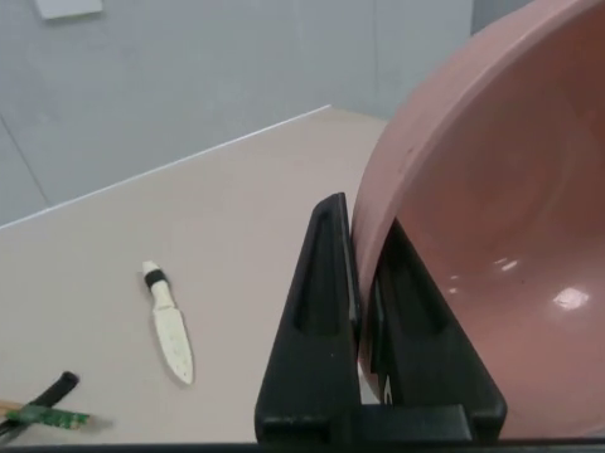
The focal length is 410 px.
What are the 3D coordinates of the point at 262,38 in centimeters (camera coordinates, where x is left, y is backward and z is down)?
(8.0, -83.0, -37.7)

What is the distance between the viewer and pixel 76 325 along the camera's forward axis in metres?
0.44

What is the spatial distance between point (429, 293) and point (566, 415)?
9.6 cm

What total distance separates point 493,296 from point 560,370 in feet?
0.11

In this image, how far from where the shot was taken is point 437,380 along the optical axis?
66 millimetres

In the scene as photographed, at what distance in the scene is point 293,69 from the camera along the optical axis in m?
0.91

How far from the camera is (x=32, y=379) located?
0.38 m

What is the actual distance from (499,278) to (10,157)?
2.359ft

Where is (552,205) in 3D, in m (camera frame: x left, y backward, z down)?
(-0.094, -0.149, -0.008)

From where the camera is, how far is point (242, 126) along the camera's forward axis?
88.1 centimetres

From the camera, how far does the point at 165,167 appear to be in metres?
0.79

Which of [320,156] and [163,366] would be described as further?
[320,156]

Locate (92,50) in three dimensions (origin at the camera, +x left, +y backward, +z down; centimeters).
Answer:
(32.5, -65.1, -27.3)

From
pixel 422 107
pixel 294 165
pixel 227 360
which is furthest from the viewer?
pixel 294 165

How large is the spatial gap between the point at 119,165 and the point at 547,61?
2.464ft

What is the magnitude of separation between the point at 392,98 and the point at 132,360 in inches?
39.66

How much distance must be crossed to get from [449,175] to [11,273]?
59.5cm

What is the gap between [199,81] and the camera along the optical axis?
78.1 cm

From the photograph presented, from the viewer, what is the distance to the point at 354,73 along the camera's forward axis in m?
1.03

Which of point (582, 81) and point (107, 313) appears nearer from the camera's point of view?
point (582, 81)

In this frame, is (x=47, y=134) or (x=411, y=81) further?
(x=411, y=81)

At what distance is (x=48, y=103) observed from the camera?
2.104 feet

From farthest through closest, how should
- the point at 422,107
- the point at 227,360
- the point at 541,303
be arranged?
the point at 227,360
the point at 541,303
the point at 422,107
